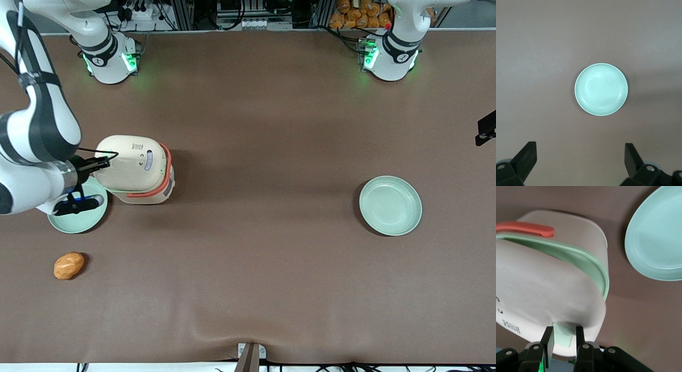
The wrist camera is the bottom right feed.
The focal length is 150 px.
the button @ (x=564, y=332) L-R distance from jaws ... left: 2 mm
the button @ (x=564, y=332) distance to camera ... 160 mm
